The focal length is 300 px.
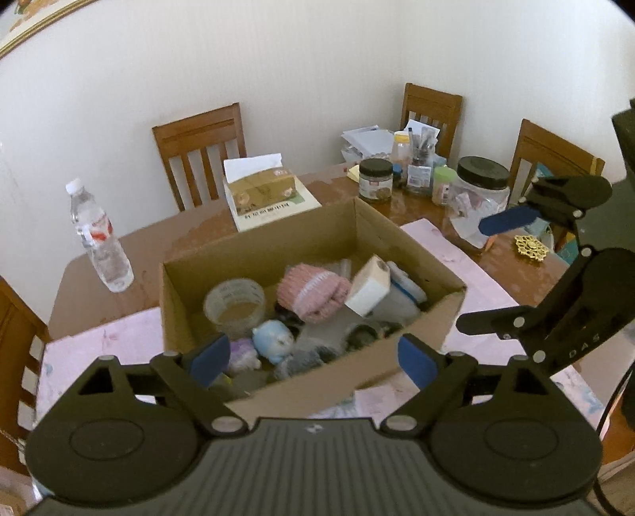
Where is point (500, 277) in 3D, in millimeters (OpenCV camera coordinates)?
(304, 17, 415)

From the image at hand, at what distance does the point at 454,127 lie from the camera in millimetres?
1151

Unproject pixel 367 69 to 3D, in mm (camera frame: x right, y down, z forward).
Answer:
(270, -994, 1229)

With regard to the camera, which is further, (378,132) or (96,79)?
(378,132)

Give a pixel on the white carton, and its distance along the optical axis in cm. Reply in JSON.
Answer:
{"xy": [369, 290], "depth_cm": 28.1}

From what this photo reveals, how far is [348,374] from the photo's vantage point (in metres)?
0.249

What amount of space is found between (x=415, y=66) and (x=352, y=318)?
1488mm

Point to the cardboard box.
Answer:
(397, 359)

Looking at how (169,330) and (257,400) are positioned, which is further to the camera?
(169,330)

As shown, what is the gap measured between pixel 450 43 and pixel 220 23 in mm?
1011

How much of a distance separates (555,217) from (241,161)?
0.586m

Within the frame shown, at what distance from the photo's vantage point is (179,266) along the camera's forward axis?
354 millimetres

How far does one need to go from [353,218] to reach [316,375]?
26.9 cm

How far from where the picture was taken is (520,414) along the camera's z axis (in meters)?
0.051

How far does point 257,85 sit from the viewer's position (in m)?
1.103

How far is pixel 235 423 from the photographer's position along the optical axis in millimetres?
62

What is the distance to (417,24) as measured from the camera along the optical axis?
40.69 inches

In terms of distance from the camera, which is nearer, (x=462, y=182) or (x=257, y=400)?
(x=257, y=400)

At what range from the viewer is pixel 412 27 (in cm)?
107.3
